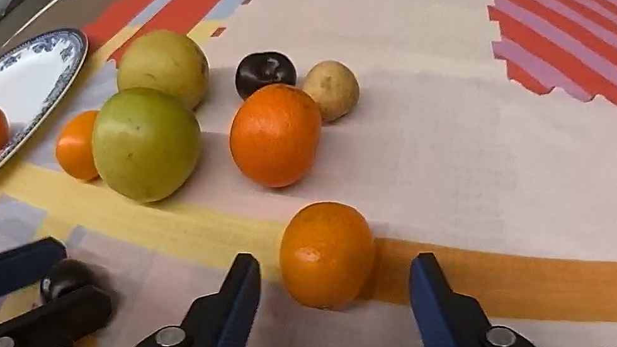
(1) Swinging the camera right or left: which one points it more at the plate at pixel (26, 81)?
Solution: Left.
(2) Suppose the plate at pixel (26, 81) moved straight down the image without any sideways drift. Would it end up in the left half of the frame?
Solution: Yes.
